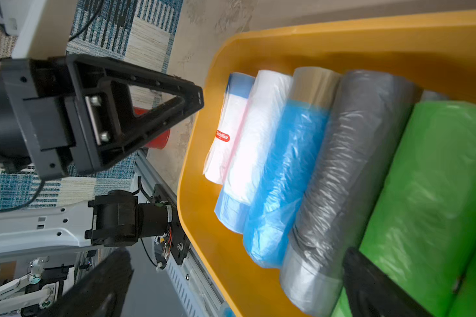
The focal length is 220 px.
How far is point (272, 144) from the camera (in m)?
0.191
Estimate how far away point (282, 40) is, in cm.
22.1
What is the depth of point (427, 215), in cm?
10.6
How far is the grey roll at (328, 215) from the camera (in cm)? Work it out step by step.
Actual size ≈ 14.9 cm
Endpoints: (294, 304), (385, 73)
Apparent size = √((385 - 294)² + (304 - 73)²) = 248 px
Depth = focal length · actual size / apparent size = 220 · 14.9 / 248 = 13.2 cm
